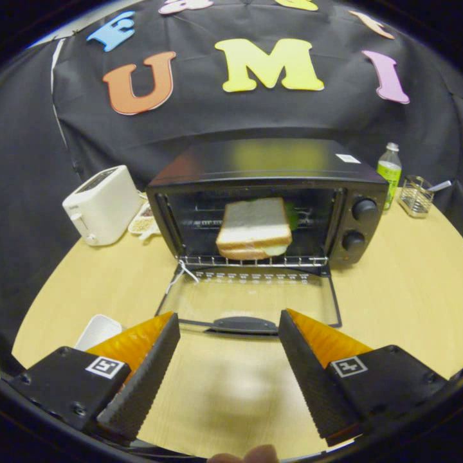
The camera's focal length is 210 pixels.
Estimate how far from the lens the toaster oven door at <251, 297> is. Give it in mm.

317 mm.

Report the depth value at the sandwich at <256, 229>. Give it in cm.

Roughly 28.3 cm.

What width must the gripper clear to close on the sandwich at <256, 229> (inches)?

roughly 4.0 in

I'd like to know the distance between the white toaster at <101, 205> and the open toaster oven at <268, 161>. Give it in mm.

Close to 373 mm.

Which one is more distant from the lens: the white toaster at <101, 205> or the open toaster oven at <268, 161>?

The white toaster sits farther back.

